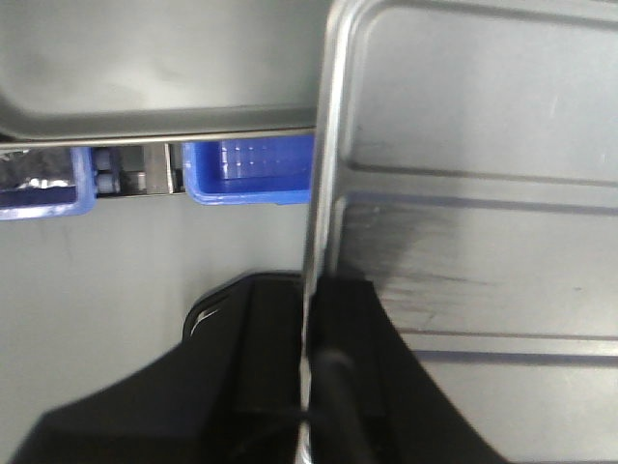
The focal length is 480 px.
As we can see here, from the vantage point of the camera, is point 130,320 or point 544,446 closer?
point 544,446

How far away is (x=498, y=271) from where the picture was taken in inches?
5.66

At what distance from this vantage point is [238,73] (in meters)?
0.220

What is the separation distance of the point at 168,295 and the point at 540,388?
0.903 m

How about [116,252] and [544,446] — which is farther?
[116,252]

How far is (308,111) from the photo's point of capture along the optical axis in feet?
0.733

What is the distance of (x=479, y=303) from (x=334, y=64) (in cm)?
8.4

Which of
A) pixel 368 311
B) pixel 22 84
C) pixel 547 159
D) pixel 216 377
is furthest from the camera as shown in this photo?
pixel 22 84

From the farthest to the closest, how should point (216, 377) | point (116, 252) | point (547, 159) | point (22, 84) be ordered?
point (116, 252), point (22, 84), point (547, 159), point (216, 377)

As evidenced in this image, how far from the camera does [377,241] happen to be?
0.139 m

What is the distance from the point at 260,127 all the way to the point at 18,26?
109 millimetres

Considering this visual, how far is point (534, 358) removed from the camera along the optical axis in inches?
6.01

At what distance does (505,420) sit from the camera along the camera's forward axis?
0.505 feet

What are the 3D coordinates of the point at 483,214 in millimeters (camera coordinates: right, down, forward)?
(53, 1, 138)

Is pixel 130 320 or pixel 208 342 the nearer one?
pixel 208 342

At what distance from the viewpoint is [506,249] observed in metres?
0.142

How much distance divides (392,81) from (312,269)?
49mm

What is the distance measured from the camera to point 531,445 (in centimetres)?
15.5

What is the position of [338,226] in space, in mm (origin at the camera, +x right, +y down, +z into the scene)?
(11, 5, 130)

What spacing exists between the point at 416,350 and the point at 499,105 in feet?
0.246

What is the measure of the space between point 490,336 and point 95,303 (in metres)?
0.957

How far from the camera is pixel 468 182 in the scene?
5.30 inches

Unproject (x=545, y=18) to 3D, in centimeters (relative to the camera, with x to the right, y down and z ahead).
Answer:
(5.8, -4.5, 11.5)
